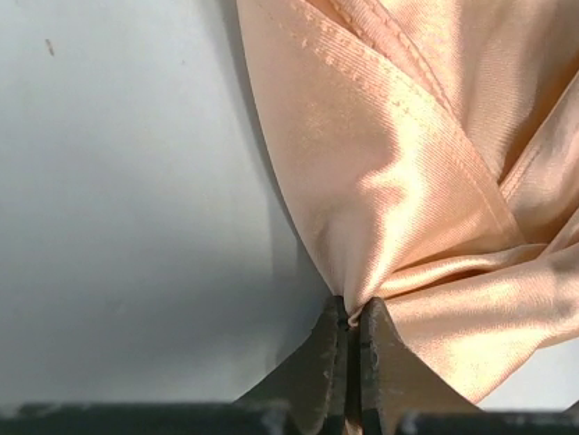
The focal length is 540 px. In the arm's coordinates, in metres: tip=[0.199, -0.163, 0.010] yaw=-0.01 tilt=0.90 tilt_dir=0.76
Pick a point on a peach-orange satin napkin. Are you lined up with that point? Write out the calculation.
Peach-orange satin napkin: pixel (459, 64)
Spot straight below the gripper: (339, 298)
Gap right in the image: about 0.048 m
Gap up in the image: about 0.062 m
Image right, in the arm's axes = (cos(yaw), sin(yaw)) = (cos(-0.01), sin(-0.01)) = (1.000, -0.010)
Image up, in the arm's axes = (-sin(yaw), cos(yaw)) = (0.010, 1.000)
Move = gap right * image right + gap up * image up = 0.048 * (1.000, -0.010) + 0.062 * (0.010, 1.000) = (0.049, 0.062) m
Goal = tip + move = (0.199, -0.163) + (0.049, 0.062) = (0.248, -0.101) m
Distance to move = sqrt(0.049^2 + 0.062^2) = 0.079 m
Lined up (within 0.02 m)? 0.079 >= 0.02, so no
